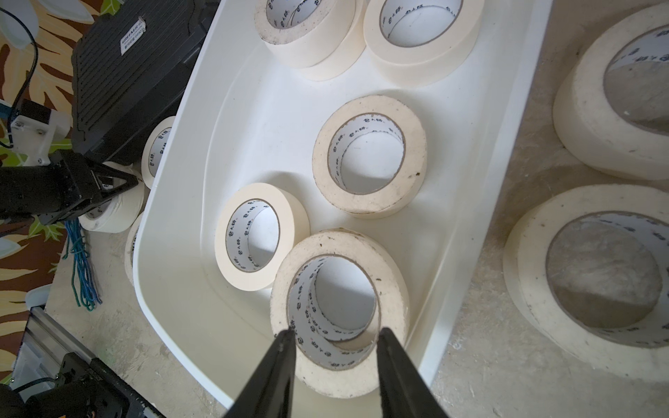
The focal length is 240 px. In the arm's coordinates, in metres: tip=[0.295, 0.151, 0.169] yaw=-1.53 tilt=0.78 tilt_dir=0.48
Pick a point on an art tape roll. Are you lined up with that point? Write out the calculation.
Art tape roll: pixel (338, 370)
Spot straight below the gripper: (378, 309)
Gap right in the picture ~ -0.033 m
Gap up in the picture ~ -0.043 m
Picture right, in the arm's axes = (cos(yaw), sin(yaw)) = (cos(-1.53), sin(-1.53)) = (0.041, -0.999)
Picture up, in the arm's axes = (-sin(yaw), cos(yaw)) = (0.999, 0.041)
Move = gap right * picture right + gap up * picture up = -0.033 * (0.041, -0.999) + (-0.043) * (0.999, 0.041) = (-0.044, 0.031) m
Target = tip + move = (0.295, 0.151) + (-0.044, 0.031) = (0.251, 0.182) m
Length of the move = sqrt((-0.044)**2 + 0.031**2) = 0.054 m
Lined up (within 0.02 m)? 0.054 >= 0.02, so no
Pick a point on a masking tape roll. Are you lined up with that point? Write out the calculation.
Masking tape roll: pixel (373, 114)
Spot straight below the gripper: (378, 309)
Gap right in the picture ~ -0.008 m
Gap up in the picture ~ 0.171 m
Picture right, in the arm's axes = (cos(yaw), sin(yaw)) = (cos(-1.53), sin(-1.53)) = (0.041, -0.999)
Picture up, in the arm's axes = (-sin(yaw), cos(yaw)) = (0.999, 0.041)
Move = gap right * picture right + gap up * picture up = -0.008 * (0.041, -0.999) + 0.171 * (0.999, 0.041) = (0.171, 0.015) m
Target = tip + move = (0.295, 0.151) + (0.171, 0.015) = (0.466, 0.166) m
Length of the move = sqrt(0.171**2 + 0.015**2) = 0.172 m
Lined up (within 0.02 m)? 0.172 >= 0.02, so no
